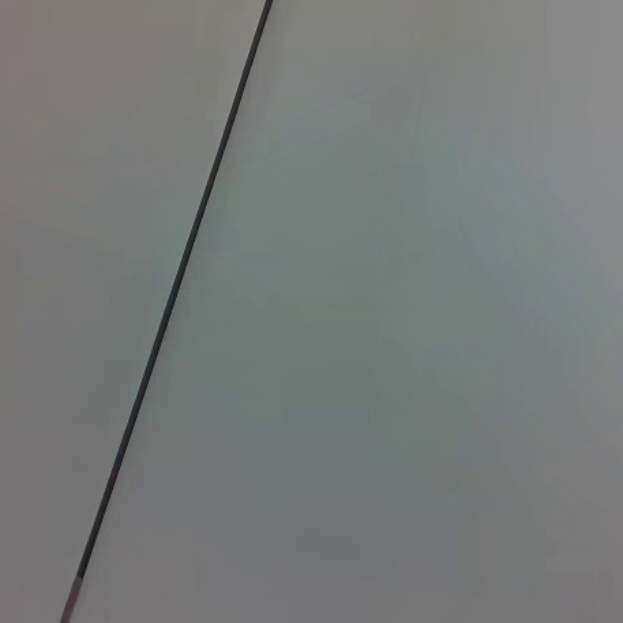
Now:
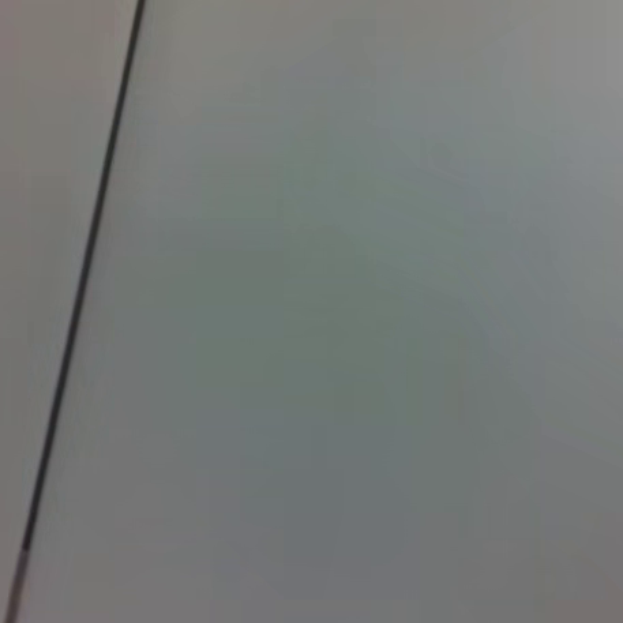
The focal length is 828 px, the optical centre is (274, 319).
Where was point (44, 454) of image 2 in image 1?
[108, 489]
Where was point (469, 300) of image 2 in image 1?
[493, 395]
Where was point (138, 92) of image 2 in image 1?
[224, 183]
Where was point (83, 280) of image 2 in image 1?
[159, 340]
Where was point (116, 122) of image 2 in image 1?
[202, 207]
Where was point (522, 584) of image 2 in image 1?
out of view
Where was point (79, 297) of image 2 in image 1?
[154, 355]
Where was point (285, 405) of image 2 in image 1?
[322, 470]
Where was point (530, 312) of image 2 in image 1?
[546, 412]
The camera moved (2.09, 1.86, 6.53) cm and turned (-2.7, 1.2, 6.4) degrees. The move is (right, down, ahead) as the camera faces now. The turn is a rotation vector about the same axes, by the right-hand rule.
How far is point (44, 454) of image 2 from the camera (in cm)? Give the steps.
In image 1: (108, 489)
Lens distortion: small
With the camera's turn undone = (108, 489) rotated by (2.7, -1.2, -6.4) degrees = (109, 468)
Shift in x = 109 − 44 = 65 px
Pixels from centre = 109 − 274 = -165 px
Depth = (focal length × move right − pixels from centre × move ahead) / shift = (828 × 2.09 − (-165) × 6.53) / 65 = (1730.52 − (-1077.45)) / 65 = 2807.97 / 65 = 43.2 cm
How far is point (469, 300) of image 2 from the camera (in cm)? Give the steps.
In image 1: (493, 395)
Lens distortion: small
With the camera's turn undone = (493, 395) rotated by (2.7, -1.2, -6.4) degrees = (479, 332)
Shift in y = 332 − 300 = 32 px
Pixels from centre = 332 − 319 = 13 px
Depth = (focal length × move down − pixels from centre × move ahead) / shift = (828 × 1.86 − 13 × 6.53) / 32 = (1540.08 − 84.89) / 32 = 1455.19 / 32 = 45.5 cm
